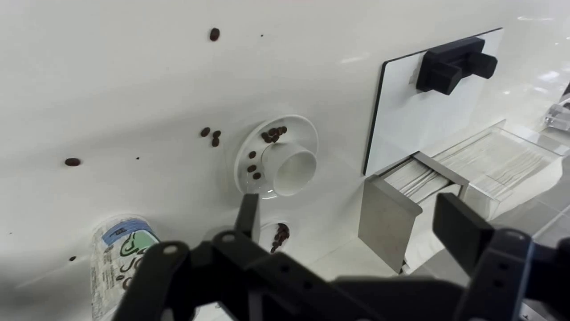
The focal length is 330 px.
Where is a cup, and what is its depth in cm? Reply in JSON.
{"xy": [287, 161], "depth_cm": 40.6}
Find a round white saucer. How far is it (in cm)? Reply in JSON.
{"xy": [301, 132], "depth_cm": 42.1}
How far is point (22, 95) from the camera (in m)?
0.24
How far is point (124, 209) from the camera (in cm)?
33.8
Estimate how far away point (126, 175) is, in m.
0.32
